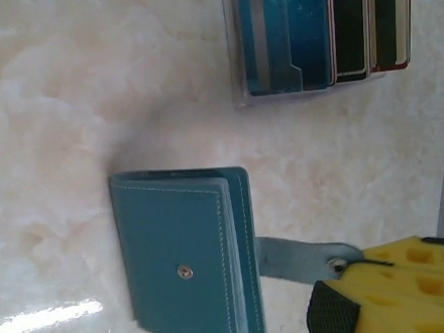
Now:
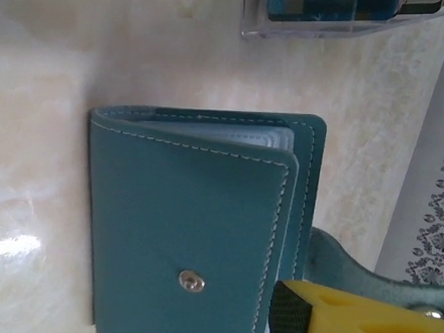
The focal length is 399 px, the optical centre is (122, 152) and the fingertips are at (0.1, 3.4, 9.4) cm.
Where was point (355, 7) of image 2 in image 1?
[302, 83]
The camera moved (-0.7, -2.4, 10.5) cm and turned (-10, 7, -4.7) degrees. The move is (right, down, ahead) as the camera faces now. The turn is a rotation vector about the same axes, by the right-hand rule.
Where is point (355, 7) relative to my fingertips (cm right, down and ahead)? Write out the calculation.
Match in image 1: (302, 83)
Lens distortion: small
Without the rotation = (302, 83) rotated by (10, -7, 4.7) degrees = (260, 27)
Parallax in x = 260 - 355 = -95 px
Pixels from centre = 260 - 122 = 138 px
Depth = (focal length * move right - pixels from centre * move ahead) / parallax = (399 * (-0.7) - 138 * 10.5) / (-95) = (-279.3 - 1449) / (-95) = -1728.3 / (-95) = 18.2 cm
Right of the camera ≈ 10.8 cm
Down from the camera ≈ -6.7 cm
Offset = (right, down, depth) - fingertips = (10.8, -6.7, 18.2) - (0.1, 3.4, 9.4) = (10.7, -10.1, 8.8) cm
Between the fingers? no
